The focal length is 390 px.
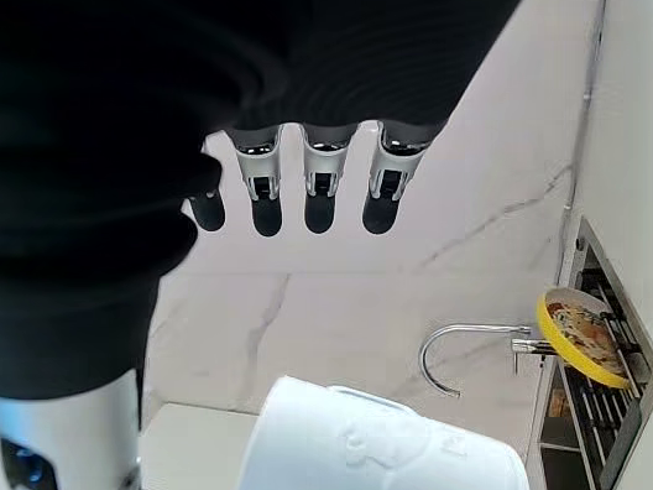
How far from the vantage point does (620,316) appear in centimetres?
59.1

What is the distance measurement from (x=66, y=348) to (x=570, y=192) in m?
0.92

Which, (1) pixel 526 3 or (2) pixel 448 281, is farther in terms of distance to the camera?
(2) pixel 448 281

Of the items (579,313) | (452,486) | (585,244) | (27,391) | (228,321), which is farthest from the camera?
(228,321)

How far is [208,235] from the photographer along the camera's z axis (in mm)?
1088

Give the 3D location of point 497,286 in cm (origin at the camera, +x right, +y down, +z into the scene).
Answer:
(40.0, 10.1, 96.1)

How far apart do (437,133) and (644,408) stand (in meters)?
0.56

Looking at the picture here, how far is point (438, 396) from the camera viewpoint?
1220 mm

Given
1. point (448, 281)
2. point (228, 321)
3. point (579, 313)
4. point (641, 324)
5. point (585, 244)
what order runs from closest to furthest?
1. point (641, 324)
2. point (579, 313)
3. point (585, 244)
4. point (448, 281)
5. point (228, 321)

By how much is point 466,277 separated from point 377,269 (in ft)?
0.69

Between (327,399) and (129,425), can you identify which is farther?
(327,399)

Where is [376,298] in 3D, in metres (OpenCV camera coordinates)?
(0.133, 0.148, 1.063)

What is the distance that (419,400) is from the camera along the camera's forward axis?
1.25m

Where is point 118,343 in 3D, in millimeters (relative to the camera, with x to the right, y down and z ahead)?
(-35, 16, 61)

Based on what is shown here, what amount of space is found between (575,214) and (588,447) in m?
0.43

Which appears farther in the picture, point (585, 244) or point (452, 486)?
point (585, 244)

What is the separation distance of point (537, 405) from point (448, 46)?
1.29 meters

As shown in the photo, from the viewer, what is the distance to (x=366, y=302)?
3.544 ft

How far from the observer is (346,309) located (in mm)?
1112

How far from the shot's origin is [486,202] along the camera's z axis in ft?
2.83

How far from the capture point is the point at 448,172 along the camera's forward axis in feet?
2.78

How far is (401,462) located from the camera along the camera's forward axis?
10.9 cm

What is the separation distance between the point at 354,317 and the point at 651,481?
72.1 centimetres
